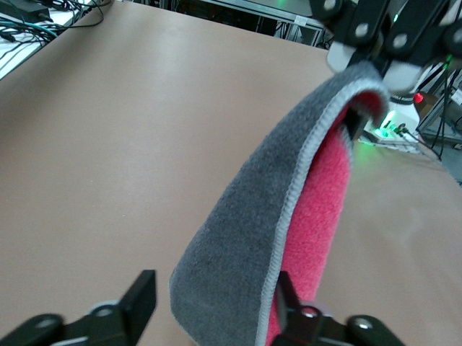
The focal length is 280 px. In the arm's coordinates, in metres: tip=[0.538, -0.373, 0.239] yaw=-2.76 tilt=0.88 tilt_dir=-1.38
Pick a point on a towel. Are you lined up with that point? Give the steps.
Towel: at (253, 238)
Where the gripper would land, going straight down: (210, 293)
Gap right in the image ≈ 0.014 m
Gap up in the image ≈ 0.011 m
Image right, in the arm's axes = (cos(yaw), sin(yaw)) = (cos(-2.76), sin(-2.76)) = (-0.928, -0.372)
Image up, in the arm's axes = (-sin(yaw), cos(yaw)) = (0.372, -0.928)
Move = gap right * image right + gap up * image up = 0.014 * (-0.928, -0.372) + 0.011 * (0.372, -0.928) = (-0.009, -0.015) m
Goal = tip + move = (0.538, -0.373) + (-0.009, -0.015) = (0.529, -0.388) m
Length of the move = sqrt((-0.009)^2 + (-0.015)^2) = 0.017 m
Lined up (within 0.02 m)? 0.017 < 0.02, so yes
